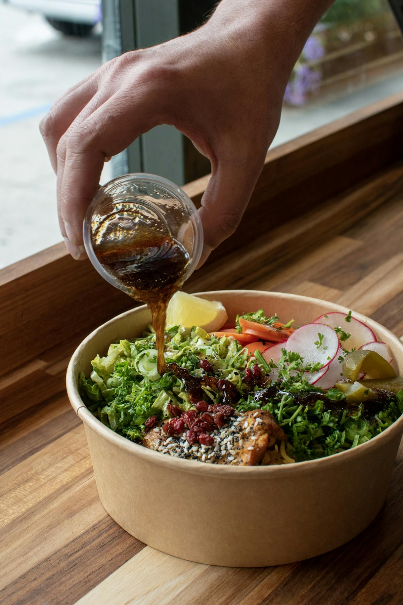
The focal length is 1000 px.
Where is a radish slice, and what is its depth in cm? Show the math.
Position in the image: (276, 356)
Opposite edges: (263, 351), (320, 378)
Apparent size = sqrt((320 - 263)^2 + (378 - 351)^2) = 63 px
Real size: about 3.6 cm
Depth = focal length * real size / apparent size = 1000 * 3.6 / 63 = 57.1 cm
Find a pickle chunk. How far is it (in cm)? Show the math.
Position in the image: (366, 365)
Opposite edges: (342, 363), (393, 368)
Apparent size = sqrt((393 - 342)^2 + (368 - 363)^2) = 51 px
Real size: about 2.7 cm
Depth = focal length * real size / apparent size = 1000 * 2.7 / 51 = 52.9 cm
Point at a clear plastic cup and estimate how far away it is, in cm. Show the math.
Position in the image: (141, 215)
Opposite edges: (84, 220), (198, 216)
Apparent size = sqrt((198 - 84)^2 + (220 - 216)^2) = 114 px
Real size: about 6.0 cm
Depth = focal length * real size / apparent size = 1000 * 6.0 / 114 = 52.6 cm
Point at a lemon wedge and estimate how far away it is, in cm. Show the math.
Position in the image: (195, 312)
Opposite edges: (167, 308), (227, 318)
Apparent size = sqrt((227 - 167)^2 + (318 - 308)^2) = 61 px
Real size: about 3.6 cm
Depth = focal length * real size / apparent size = 1000 * 3.6 / 61 = 59.0 cm
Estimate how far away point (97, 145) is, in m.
0.472
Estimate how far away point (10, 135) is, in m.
0.675
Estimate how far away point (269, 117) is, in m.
0.521
